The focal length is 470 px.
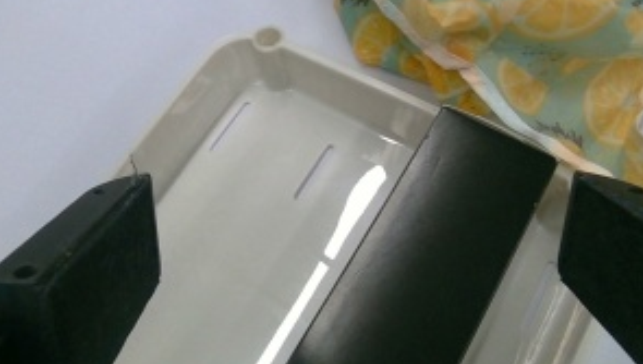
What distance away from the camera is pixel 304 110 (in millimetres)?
261

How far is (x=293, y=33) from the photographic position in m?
0.285

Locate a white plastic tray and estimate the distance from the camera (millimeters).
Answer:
(271, 103), 264 millimeters

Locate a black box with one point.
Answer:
(410, 275)

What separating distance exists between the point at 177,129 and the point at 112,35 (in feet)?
0.350

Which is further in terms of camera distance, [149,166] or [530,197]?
[149,166]

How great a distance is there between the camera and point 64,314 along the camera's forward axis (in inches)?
2.56

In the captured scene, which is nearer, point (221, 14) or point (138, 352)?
point (138, 352)

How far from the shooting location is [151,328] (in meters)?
0.224

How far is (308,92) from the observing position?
0.850 ft

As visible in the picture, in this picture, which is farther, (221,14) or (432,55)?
(221,14)

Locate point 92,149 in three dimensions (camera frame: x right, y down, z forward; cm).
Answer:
(-13.1, -1.9, 26.6)

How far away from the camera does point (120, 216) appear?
80mm

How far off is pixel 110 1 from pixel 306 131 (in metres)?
0.171

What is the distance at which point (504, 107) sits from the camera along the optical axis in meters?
0.196

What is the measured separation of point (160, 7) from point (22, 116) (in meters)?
0.108

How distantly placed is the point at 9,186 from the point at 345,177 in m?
0.189

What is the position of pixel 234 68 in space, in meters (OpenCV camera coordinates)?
(-0.047, -0.061, 0.253)

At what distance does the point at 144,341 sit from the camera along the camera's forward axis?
22.2cm
